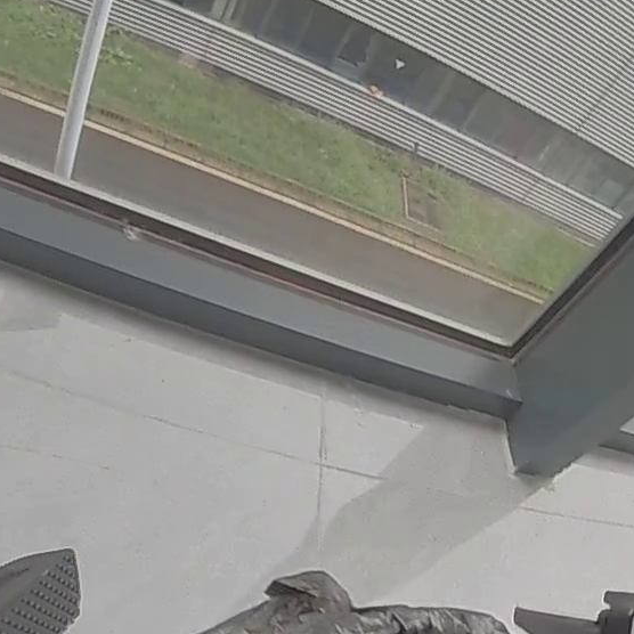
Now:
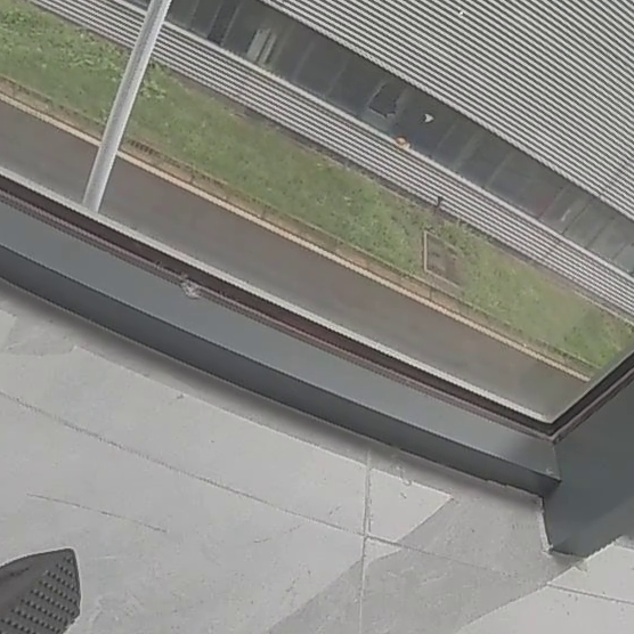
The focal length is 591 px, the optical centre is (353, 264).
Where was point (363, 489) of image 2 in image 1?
[316, 419]
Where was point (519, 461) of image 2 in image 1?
[480, 385]
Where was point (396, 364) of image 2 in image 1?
[345, 294]
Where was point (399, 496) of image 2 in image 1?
[357, 425]
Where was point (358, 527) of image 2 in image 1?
[315, 457]
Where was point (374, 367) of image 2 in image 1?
[322, 298]
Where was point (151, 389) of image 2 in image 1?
[98, 333]
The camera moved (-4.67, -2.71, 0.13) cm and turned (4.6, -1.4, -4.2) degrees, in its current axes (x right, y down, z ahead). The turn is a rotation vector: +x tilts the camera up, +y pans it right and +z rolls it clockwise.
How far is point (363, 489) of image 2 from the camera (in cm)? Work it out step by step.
In image 1: (316, 419)
Lens distortion: too large to triangulate
Estimated depth ≈ 59.1 cm
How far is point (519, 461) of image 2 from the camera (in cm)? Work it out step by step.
In image 1: (480, 385)
Lens distortion: too large to triangulate
Estimated depth ≈ 67.5 cm
